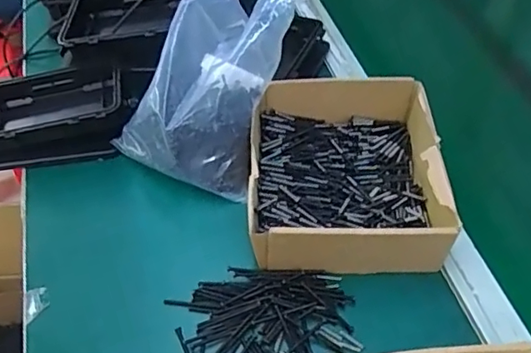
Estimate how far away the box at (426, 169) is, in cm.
57.4
